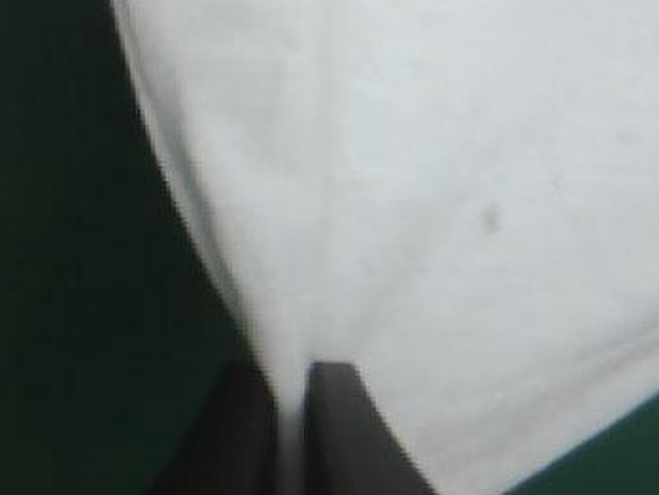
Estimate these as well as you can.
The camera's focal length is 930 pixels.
distance from pixel x=4, y=31 to pixel x=55, y=65 (cm) = 1
camera depth of pixel x=635, y=354 (cm) = 21
pixel x=633, y=354 to pixel x=501, y=461 dist (cm) = 4
pixel x=4, y=31 z-depth (cm) = 16
which farther pixel x=633, y=354 or pixel x=55, y=65 = pixel x=633, y=354
depth of pixel x=501, y=461 (cm) = 21
